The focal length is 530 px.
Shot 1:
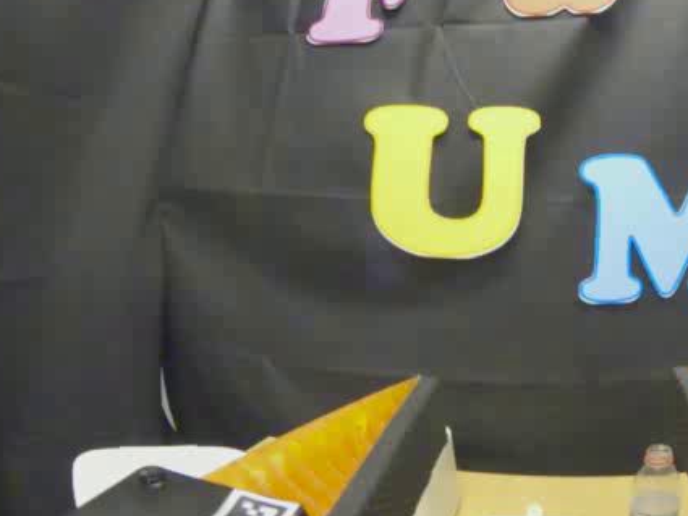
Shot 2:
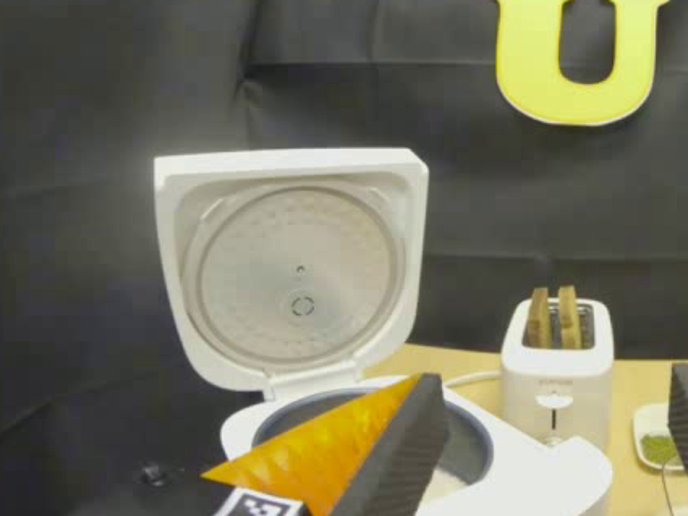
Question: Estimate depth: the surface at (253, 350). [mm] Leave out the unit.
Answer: 496

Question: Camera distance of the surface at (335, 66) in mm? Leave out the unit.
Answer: 991

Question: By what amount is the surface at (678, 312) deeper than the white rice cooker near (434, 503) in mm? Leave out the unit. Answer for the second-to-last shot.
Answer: 153

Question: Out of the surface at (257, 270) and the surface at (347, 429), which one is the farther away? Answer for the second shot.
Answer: surface at (257, 270)

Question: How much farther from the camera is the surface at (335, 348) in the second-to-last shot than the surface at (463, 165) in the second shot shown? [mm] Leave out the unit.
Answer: 149

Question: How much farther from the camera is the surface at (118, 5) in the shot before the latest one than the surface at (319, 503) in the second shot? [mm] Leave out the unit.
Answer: 926

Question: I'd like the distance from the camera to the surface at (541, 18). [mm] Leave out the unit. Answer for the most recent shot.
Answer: 804

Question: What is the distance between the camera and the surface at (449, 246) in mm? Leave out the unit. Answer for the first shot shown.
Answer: 979

